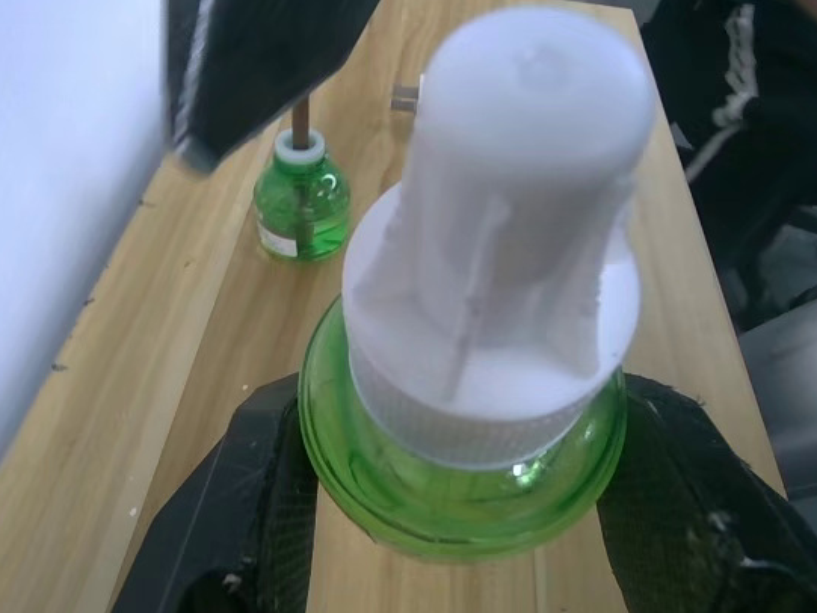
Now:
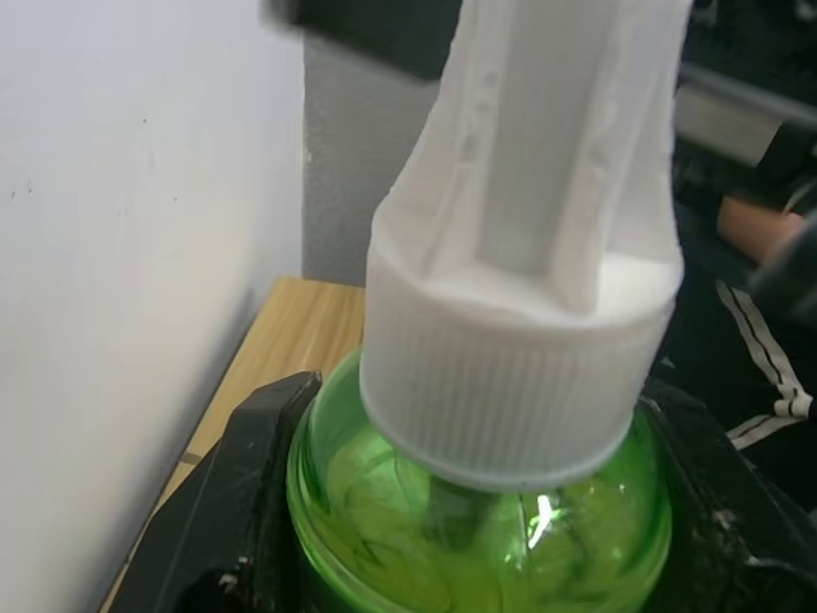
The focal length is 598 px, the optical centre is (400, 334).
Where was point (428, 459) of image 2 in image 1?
moved
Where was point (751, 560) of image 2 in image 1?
on the gripper
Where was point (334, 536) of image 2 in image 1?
moved
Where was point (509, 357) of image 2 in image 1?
moved
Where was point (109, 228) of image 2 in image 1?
out of view
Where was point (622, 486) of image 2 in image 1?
moved
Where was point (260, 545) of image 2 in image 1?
on the gripper
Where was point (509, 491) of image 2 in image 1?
moved
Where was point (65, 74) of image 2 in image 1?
out of view
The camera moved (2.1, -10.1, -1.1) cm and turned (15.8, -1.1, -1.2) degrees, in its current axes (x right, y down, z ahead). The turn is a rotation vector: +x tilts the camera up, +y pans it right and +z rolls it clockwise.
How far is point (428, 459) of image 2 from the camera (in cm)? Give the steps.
Match in image 1: it moved, so can't triangulate
Depth: about 5.7 cm
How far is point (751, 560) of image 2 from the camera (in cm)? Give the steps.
Match in image 1: it moves with the camera, so can't triangulate
Depth: about 5.7 cm
